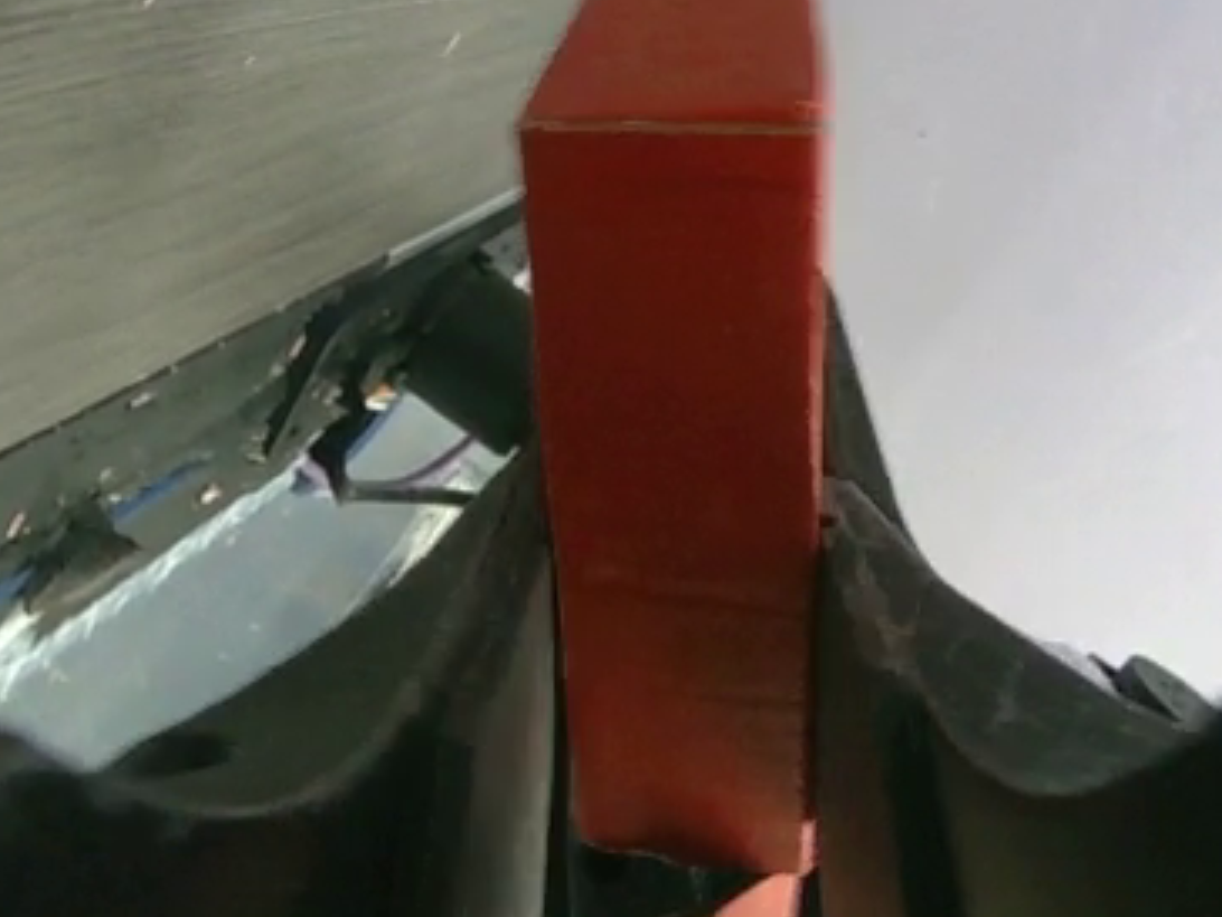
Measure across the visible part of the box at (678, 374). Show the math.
Physical size ≈ 2.4 cm
Endpoints: (538, 374), (820, 374)
Apparent size = 820 − 538 = 282 px
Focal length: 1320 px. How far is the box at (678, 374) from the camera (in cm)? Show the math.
Distance = focal length × physical size / apparent size = 1320 × 2.4 / 282 = 11.2 cm
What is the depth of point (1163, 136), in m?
0.723
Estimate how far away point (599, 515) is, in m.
0.120
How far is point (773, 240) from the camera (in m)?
0.105
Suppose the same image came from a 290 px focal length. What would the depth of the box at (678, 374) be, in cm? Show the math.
Distance = focal length × physical size / apparent size = 290 × 2.4 / 282 = 2.5 cm
